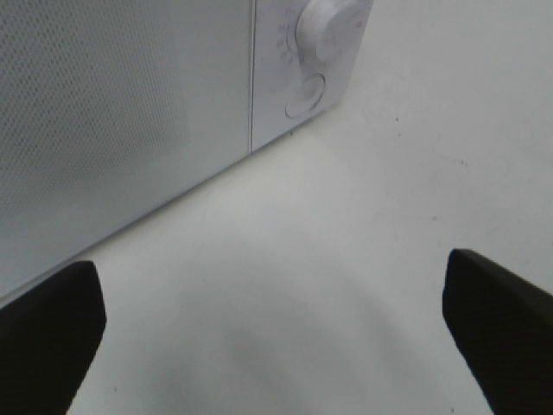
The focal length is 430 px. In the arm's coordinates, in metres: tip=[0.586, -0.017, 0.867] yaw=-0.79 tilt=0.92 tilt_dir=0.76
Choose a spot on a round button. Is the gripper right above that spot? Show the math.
Round button: pixel (306, 97)
Going straight down, the gripper lands at: (262, 377)
Error right in the picture: about 0.027 m
Error up in the picture: about 0.173 m
Picture right, in the arm's axes = (cos(yaw), sin(yaw)) = (cos(-0.79), sin(-0.79)) = (0.704, -0.710)
Picture up, in the arm's axes = (-sin(yaw), cos(yaw)) = (0.710, 0.704)
Move = error right * picture right + error up * picture up = 0.027 * (0.704, -0.710) + 0.173 * (0.710, 0.704) = (0.142, 0.103) m
New position = tip + move = (0.586, -0.017) + (0.142, 0.103) = (0.728, 0.086) m
Distance to move = sqrt(0.142^2 + 0.103^2) = 0.175 m
Lined up (within 0.02 m)? 0.175 >= 0.02, so no
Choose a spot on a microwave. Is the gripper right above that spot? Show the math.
Microwave: pixel (168, 75)
Going straight down, the gripper lands at: (262, 377)
Error right in the picture: about -0.050 m
Error up in the picture: about 0.117 m
Picture right, in the arm's axes = (cos(yaw), sin(yaw)) = (cos(-0.79), sin(-0.79)) = (0.704, -0.710)
Picture up, in the arm's axes = (-sin(yaw), cos(yaw)) = (0.710, 0.704)
Move = error right * picture right + error up * picture up = -0.050 * (0.704, -0.710) + 0.117 * (0.710, 0.704) = (0.048, 0.118) m
New position = tip + move = (0.586, -0.017) + (0.048, 0.118) = (0.634, 0.101) m
Distance to move = sqrt(0.048^2 + 0.118^2) = 0.127 m
Lined up (within 0.02 m)? 0.127 >= 0.02, so no
